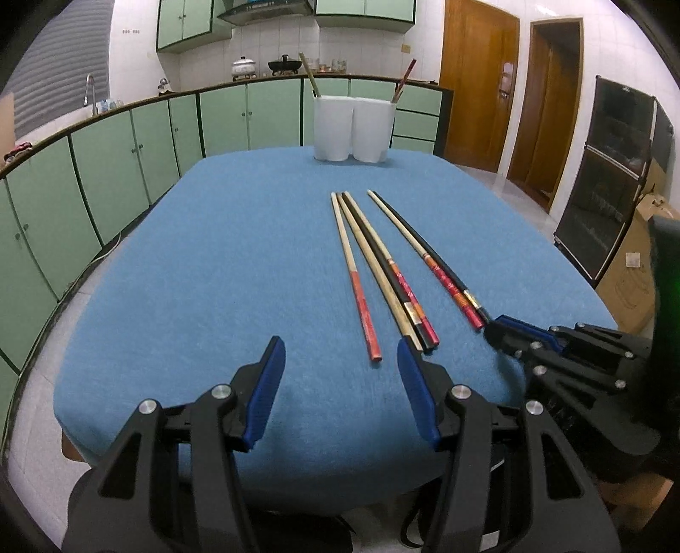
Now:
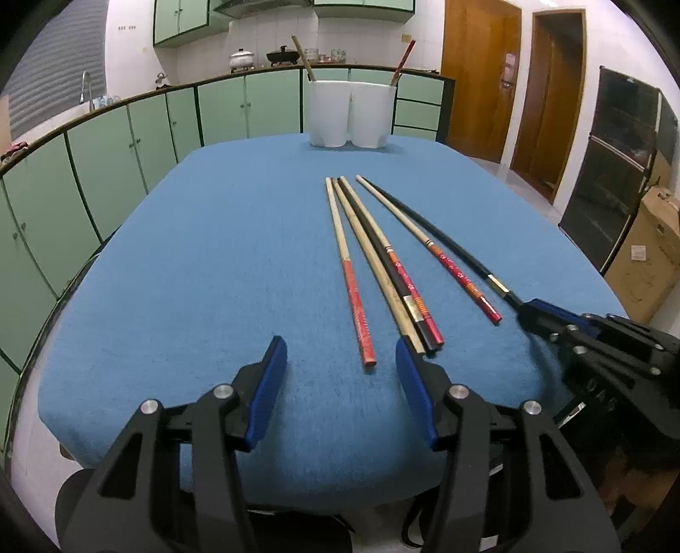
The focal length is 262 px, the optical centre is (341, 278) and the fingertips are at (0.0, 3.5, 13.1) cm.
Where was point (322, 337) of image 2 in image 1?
[334, 337]
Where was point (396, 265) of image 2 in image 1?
[397, 275]
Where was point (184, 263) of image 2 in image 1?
[200, 270]
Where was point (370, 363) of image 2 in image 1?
[377, 358]
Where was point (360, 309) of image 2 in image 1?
[367, 313]
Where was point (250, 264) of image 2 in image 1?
[265, 272]
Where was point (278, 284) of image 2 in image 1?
[292, 290]
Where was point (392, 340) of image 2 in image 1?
[394, 340]
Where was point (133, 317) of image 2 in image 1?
[153, 319]
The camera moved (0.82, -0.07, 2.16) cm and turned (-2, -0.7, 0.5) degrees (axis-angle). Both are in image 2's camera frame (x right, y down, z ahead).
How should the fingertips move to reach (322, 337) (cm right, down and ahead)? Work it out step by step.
Match in image 1: (334, 337)
Lens distortion: small
Without the rotation = (334, 337) rotated by (2, 0.7, -0.5) degrees = (338, 327)
Shift in x = 338 - 322 = 16 px
Pixels from centre = 338 - 341 = -3 px
Depth = (focal length * move right - pixels from centre * move ahead) / shift = (262 * 0.82 - (-3) * 2.16) / 16 = (214.84 - (-6.48)) / 16 = 221.32 / 16 = 13.8 cm
Right of the camera = (x - centre x) * depth / focal length = (322 - 341) * 13.8 / 262 = -1.0 cm
Down from the camera = (y - centre y) * depth / focal length = (337 - 278) * 13.8 / 262 = 3.1 cm
From the fingertips = (right, down, depth) - fingertips = (-1.0, 3.1, 13.8) - (0.0, 3.5, 13.1) = (-1.0, -0.4, 0.7) cm
Between the fingers? maybe
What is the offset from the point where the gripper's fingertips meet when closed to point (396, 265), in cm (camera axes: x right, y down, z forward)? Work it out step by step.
Match in image 1: (397, 275)
Lens distortion: small
Without the rotation = (397, 275) rotated by (2, 0.7, -0.5) degrees = (400, 265)
Shift in x = 400 - 396 = 4 px, too small to triangulate
Depth by eye ≈ 18.1 cm
Right of the camera = (x - centre x) * depth / focal length = (396 - 341) * 18.1 / 262 = 3.8 cm
Down from the camera = (y - centre y) * depth / focal length = (265 - 278) * 18.1 / 262 = -0.9 cm
From the fingertips = (right, down, depth) - fingertips = (3.8, -0.9, 18.1) - (0.0, 3.5, 13.1) = (3.8, -4.4, 5.0) cm
Between the fingers? no
